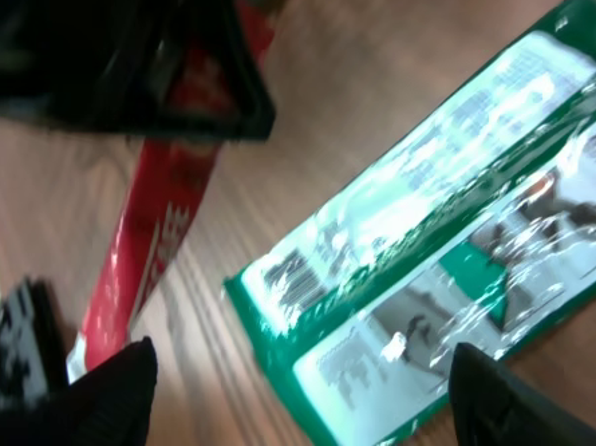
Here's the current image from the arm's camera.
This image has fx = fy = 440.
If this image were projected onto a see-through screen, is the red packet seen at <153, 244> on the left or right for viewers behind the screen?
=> Right.
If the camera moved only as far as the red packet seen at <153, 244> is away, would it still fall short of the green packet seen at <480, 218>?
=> Yes.
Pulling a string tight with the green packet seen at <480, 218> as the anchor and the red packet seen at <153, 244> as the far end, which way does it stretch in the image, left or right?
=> Left.
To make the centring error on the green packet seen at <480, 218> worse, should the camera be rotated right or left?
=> Left.
